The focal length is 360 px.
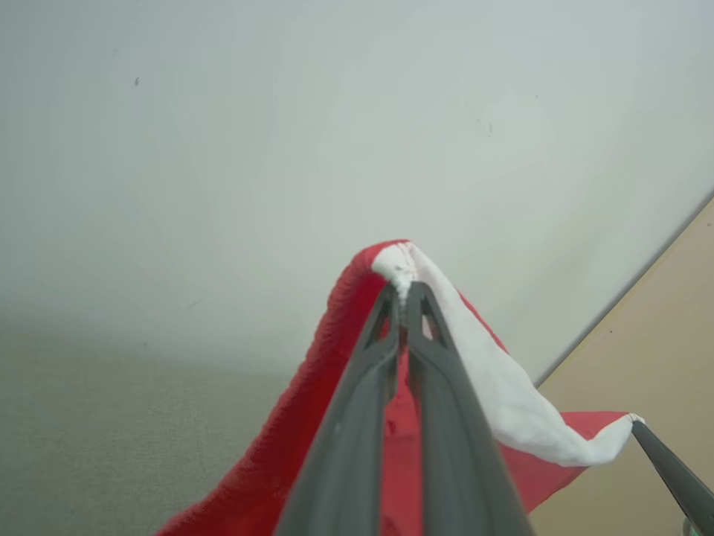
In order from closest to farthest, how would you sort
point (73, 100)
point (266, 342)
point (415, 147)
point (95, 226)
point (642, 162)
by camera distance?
point (73, 100)
point (95, 226)
point (415, 147)
point (266, 342)
point (642, 162)

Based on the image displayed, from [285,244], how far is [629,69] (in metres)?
0.79

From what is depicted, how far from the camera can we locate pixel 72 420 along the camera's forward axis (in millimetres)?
314

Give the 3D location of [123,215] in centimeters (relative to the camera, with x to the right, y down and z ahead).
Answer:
(-29.6, -6.6, 48.6)

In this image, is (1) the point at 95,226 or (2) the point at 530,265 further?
(2) the point at 530,265

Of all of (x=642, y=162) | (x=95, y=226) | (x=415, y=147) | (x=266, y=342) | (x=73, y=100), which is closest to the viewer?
(x=73, y=100)

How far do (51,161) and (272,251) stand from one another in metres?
0.28

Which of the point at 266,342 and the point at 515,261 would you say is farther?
the point at 515,261

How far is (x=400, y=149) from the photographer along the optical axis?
60.4 centimetres

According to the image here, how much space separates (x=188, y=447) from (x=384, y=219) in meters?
0.46

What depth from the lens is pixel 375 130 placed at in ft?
1.88

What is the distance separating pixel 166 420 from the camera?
0.37m

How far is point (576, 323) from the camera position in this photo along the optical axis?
0.92m

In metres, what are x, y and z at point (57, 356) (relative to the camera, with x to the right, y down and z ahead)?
(-0.290, 0.087, 0.367)

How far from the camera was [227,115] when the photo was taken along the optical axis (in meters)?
0.48

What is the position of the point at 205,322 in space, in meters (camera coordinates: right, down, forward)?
(-0.244, 0.089, 0.608)

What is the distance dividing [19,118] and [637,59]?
3.324 ft

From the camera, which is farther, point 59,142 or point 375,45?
point 375,45

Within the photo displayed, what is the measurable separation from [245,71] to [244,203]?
0.17 m

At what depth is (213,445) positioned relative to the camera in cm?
37.3

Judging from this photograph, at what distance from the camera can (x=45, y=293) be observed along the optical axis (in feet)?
1.61

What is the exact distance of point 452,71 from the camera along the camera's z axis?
0.57 m

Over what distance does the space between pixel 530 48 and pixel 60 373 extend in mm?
785
